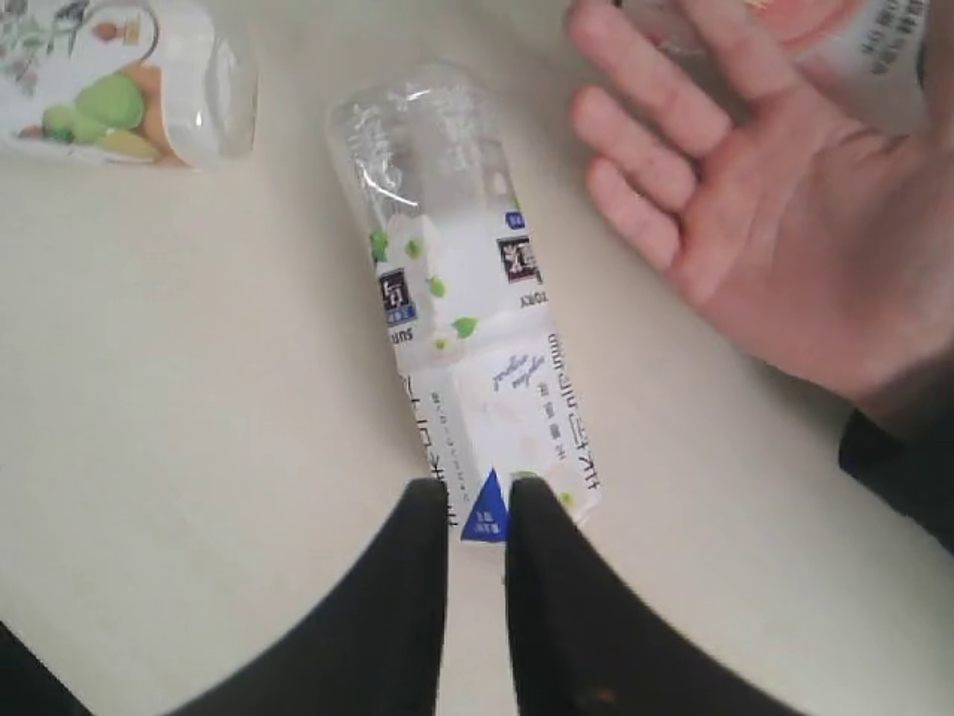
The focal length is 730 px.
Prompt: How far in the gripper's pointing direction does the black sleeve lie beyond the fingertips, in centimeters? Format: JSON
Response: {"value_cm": 9.1}

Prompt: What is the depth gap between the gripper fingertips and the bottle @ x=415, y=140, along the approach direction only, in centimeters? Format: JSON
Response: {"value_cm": 15.9}

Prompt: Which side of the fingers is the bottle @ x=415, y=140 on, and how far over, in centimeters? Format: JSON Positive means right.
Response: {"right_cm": -1.8}

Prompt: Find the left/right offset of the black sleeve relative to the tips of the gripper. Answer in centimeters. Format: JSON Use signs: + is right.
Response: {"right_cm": 13.3}

